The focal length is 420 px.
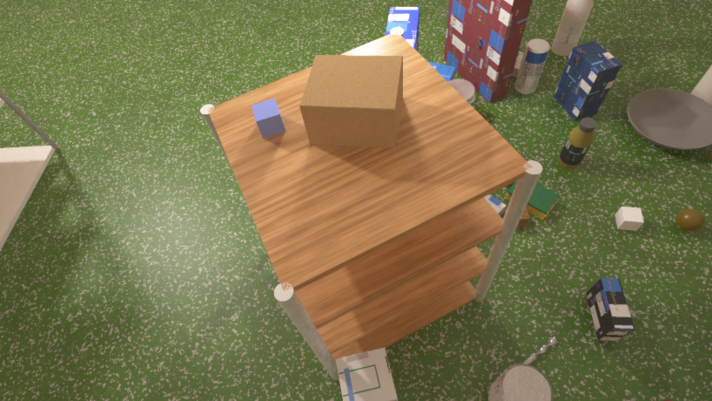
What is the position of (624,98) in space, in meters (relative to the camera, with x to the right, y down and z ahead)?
(0.666, -0.252, 1.053)

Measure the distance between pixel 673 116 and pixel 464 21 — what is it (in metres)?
0.539

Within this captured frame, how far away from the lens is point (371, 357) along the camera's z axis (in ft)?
1.930

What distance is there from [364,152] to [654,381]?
63.4 centimetres

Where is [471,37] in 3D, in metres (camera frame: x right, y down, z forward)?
(0.283, -0.402, 1.031)

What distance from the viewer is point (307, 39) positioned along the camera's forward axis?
4.302 ft

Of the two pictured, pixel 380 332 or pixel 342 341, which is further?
pixel 380 332

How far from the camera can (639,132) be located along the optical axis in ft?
3.110

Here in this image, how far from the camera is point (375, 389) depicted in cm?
56.6

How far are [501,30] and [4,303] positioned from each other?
124.5 centimetres

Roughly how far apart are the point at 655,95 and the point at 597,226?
15.71 inches

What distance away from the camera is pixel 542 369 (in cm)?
73.4

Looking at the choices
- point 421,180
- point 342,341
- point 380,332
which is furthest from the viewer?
point 380,332

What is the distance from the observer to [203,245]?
3.057 ft

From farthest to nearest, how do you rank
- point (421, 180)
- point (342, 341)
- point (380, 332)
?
point (380, 332) > point (342, 341) > point (421, 180)

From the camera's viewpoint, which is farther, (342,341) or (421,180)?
(342,341)

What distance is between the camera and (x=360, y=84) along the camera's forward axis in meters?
0.477

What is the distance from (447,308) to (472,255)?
0.143m

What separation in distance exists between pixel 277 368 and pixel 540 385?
1.458 feet

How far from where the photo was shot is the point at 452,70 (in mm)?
1062

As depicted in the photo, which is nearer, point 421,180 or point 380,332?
point 421,180

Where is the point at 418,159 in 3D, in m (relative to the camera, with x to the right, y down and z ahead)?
(0.073, -0.048, 0.493)

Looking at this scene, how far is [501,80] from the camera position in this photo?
1.036m
